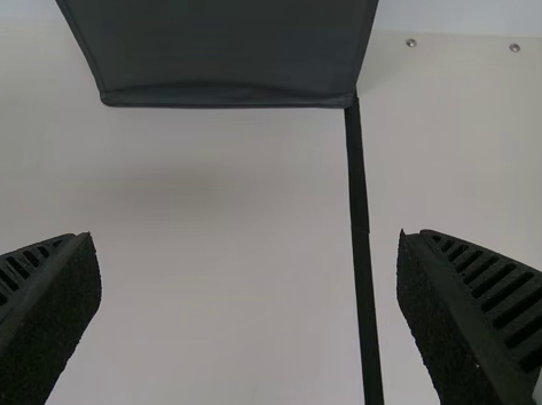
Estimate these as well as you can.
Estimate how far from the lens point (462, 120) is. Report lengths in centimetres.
53.8cm.
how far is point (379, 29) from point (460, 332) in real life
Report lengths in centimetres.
59.0cm.
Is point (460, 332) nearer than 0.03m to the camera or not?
No.
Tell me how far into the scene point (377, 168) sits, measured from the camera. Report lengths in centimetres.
50.3cm.
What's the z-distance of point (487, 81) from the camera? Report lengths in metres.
0.566m.
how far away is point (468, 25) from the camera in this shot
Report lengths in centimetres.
59.1cm.
